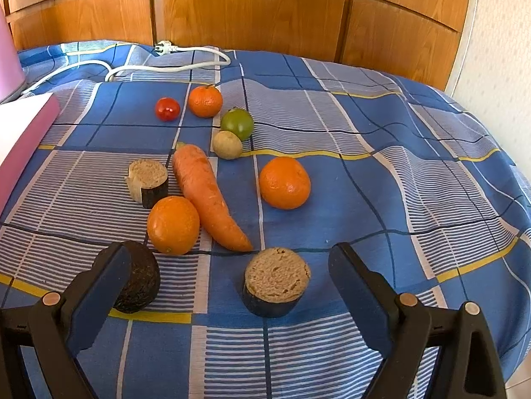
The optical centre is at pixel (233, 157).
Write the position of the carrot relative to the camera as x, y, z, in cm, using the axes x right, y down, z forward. -2.6, 0.2, 19.0
